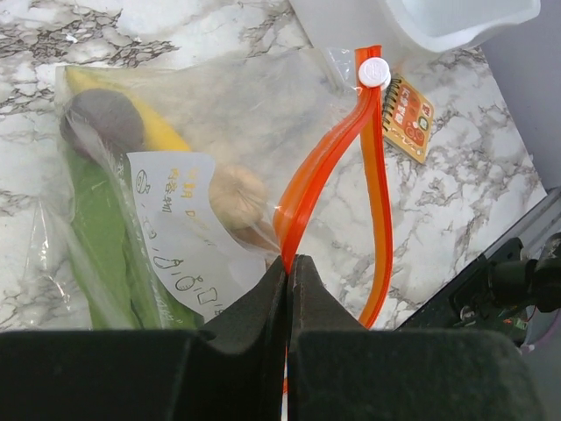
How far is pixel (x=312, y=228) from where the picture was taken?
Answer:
about 415 millimetres
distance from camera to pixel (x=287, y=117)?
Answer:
about 432 millimetres
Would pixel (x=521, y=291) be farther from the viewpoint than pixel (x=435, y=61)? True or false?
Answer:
false
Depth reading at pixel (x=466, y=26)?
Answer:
about 536 millimetres
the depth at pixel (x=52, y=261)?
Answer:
about 302 millimetres
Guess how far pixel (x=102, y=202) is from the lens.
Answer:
about 305 millimetres
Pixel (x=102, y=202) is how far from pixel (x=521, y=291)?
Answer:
about 498 millimetres
